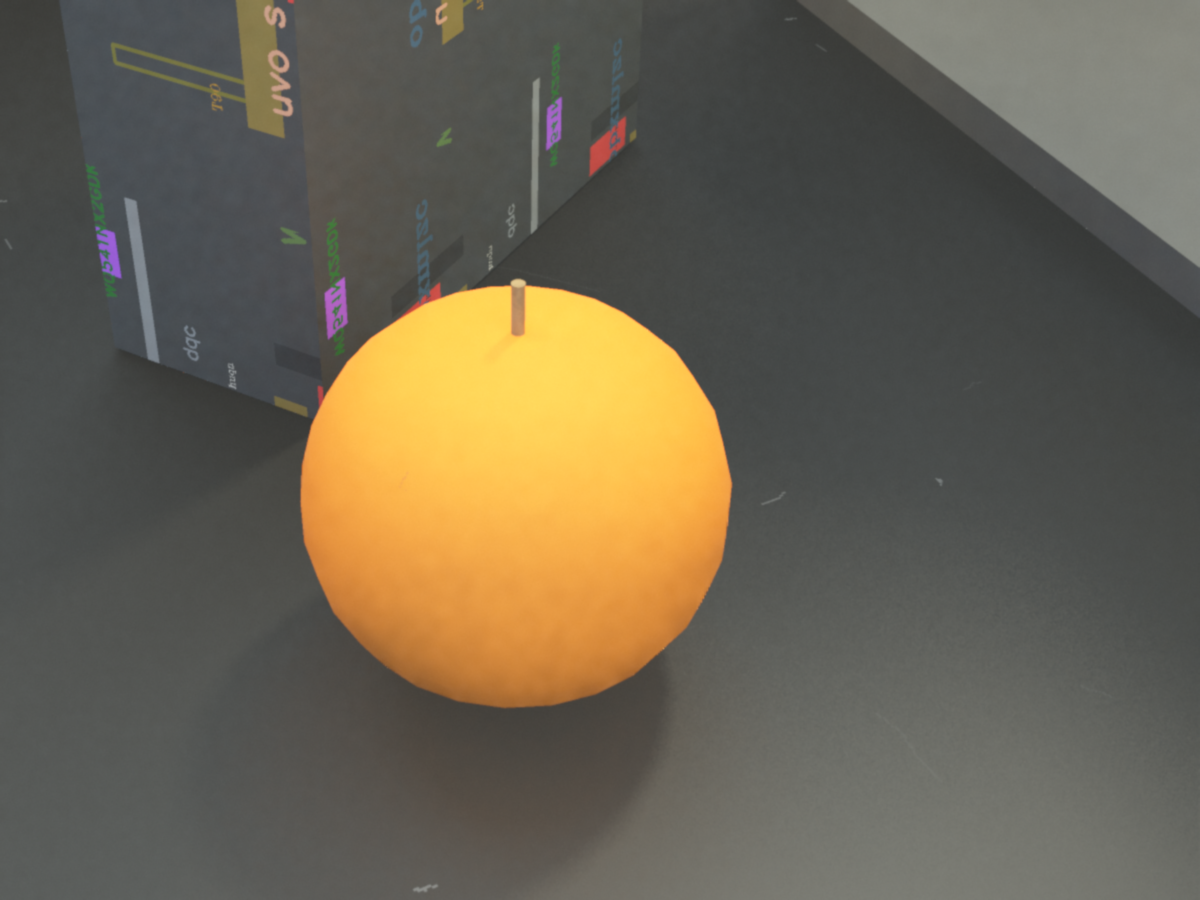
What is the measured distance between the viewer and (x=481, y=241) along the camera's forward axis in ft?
1.491

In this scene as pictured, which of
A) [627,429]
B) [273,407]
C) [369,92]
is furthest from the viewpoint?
[273,407]

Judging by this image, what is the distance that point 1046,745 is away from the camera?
0.341m

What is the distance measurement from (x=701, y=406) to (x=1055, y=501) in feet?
0.374

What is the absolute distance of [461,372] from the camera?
0.307 metres

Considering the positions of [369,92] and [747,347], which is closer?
[369,92]

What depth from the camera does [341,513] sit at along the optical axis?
310 mm

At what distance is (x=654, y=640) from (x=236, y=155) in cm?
14.1

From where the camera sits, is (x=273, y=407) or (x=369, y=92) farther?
(x=273, y=407)

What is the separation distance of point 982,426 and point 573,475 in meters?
0.153

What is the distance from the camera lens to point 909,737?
342mm

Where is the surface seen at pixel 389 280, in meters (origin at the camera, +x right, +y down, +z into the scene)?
(-0.049, -0.039, 0.418)

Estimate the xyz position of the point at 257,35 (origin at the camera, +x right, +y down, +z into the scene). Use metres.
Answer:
(-0.068, -0.082, 0.357)

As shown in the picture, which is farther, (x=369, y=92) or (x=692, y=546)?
(x=369, y=92)

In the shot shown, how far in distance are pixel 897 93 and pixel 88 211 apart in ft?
0.802

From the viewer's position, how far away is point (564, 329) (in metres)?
0.316

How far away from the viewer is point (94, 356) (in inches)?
16.94

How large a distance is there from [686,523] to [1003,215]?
223 millimetres

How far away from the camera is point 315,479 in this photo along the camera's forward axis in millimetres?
318

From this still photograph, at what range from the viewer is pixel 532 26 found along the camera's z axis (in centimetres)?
44.3

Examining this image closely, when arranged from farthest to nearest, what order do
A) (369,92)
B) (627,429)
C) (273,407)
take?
1. (273,407)
2. (369,92)
3. (627,429)

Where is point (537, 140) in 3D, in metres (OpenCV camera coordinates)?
(-0.016, -0.080, 0.465)
